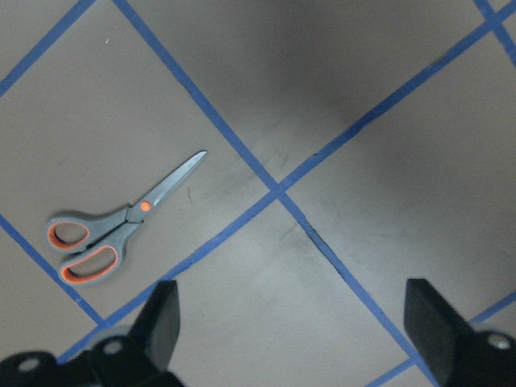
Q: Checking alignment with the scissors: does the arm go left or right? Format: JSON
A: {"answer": "left"}
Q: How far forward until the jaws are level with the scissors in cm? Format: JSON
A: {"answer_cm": 21.6}
